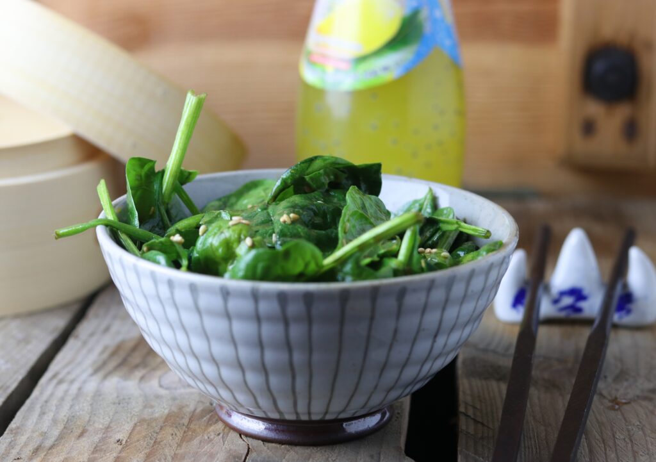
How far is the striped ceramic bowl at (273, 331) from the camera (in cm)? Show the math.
Edges: (125, 307), (519, 236)
True size ≈ 9.5 cm
Apparent size = sqrt((519 - 125)^2 + (307 - 236)^2) = 400 px
Focal length ≈ 1450 px
Distance from the camera = focal length * true size / apparent size = 1450 * 9.5 / 400 = 34.4 cm
